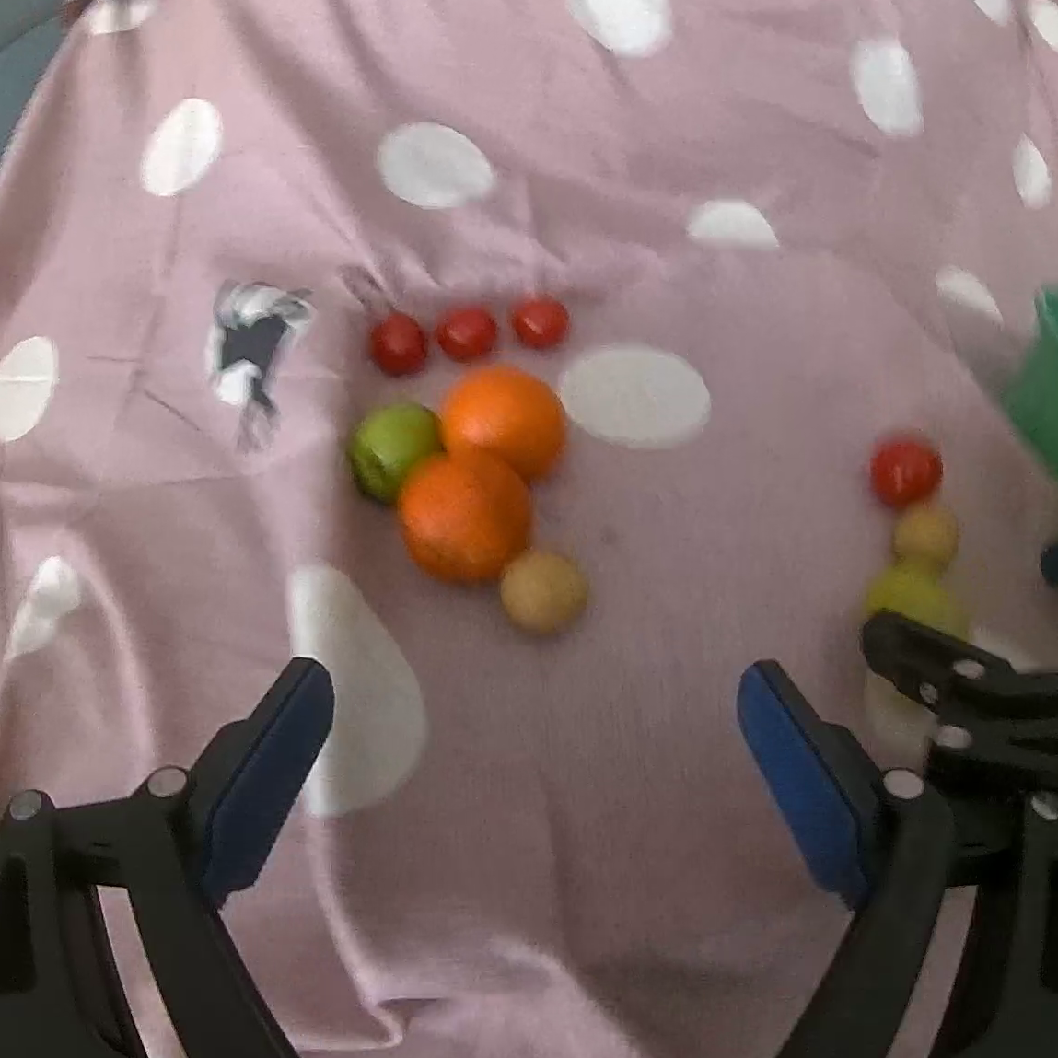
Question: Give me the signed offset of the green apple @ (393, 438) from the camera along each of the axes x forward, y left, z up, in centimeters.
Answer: (18.7, 5.0, 2.6)

